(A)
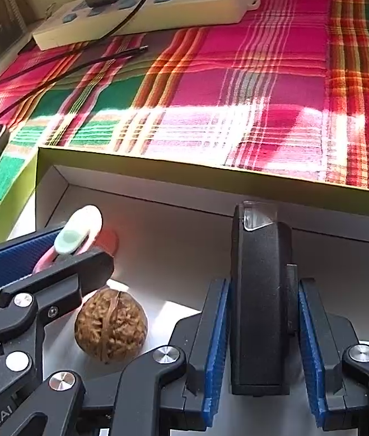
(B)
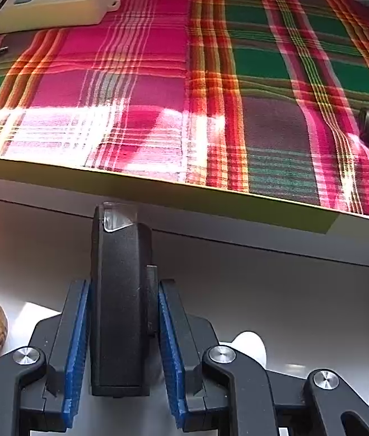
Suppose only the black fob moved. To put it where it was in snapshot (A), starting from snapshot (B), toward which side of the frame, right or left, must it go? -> right
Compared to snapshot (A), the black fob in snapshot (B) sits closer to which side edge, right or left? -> left
